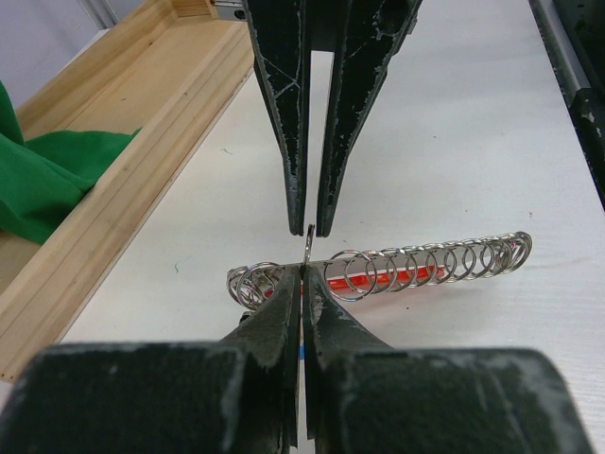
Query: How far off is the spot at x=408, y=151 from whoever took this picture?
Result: Estimated at 31.3 centimeters.
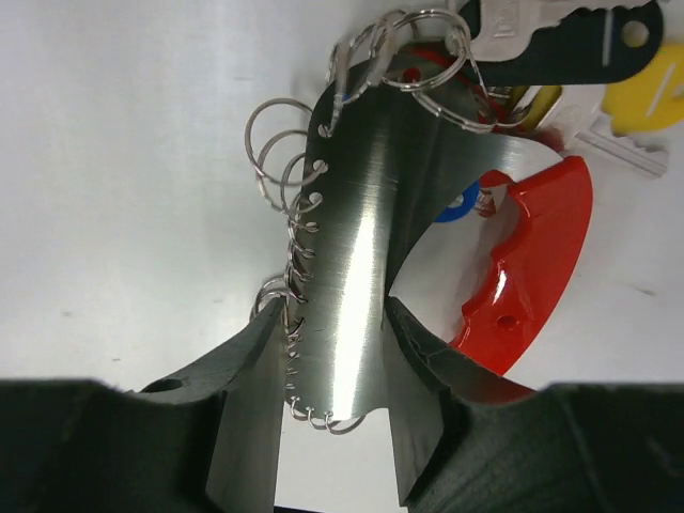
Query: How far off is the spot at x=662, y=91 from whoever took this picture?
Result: Estimated at 10.5 centimeters.
